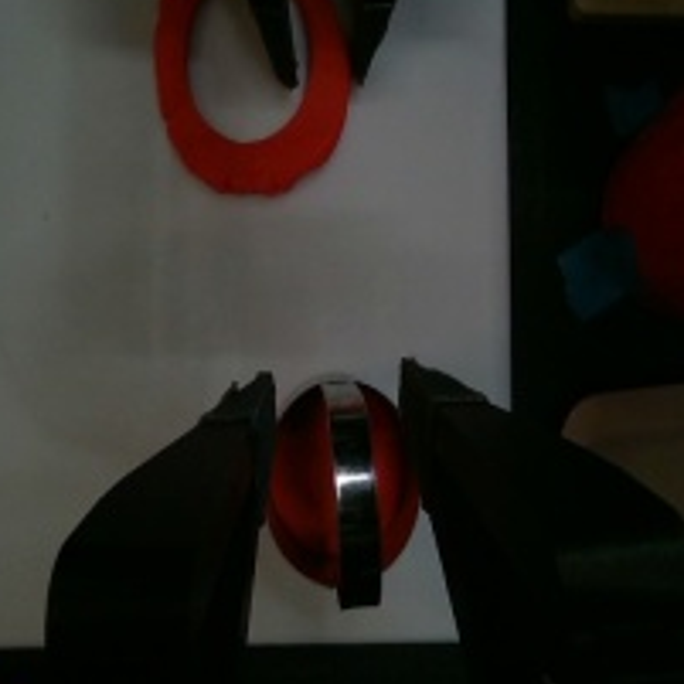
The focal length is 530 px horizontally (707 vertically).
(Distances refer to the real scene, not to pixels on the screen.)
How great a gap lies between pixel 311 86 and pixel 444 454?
0.454ft

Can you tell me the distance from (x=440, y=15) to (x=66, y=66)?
154 mm

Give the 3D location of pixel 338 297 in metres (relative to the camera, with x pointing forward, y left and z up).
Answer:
(0.214, 0.002, 0.013)

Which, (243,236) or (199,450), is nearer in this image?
(199,450)

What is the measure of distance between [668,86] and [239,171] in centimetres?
18.5

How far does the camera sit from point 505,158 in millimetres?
224

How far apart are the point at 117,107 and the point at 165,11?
0.034m

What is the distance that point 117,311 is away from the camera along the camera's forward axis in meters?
0.204

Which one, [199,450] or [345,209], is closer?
[199,450]

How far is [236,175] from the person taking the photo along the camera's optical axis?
20.6cm

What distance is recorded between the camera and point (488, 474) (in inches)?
3.62

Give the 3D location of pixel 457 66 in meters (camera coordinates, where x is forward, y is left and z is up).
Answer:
(0.223, -0.048, 0.086)

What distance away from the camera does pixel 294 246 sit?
0.697ft

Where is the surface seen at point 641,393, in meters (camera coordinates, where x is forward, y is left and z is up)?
(0.225, -0.122, -0.016)

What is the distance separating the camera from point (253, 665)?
0.206 meters

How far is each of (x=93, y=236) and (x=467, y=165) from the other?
153 mm

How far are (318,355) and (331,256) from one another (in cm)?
3.0

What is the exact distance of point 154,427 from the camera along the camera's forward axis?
0.670ft

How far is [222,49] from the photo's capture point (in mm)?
211

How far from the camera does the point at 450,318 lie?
218 mm
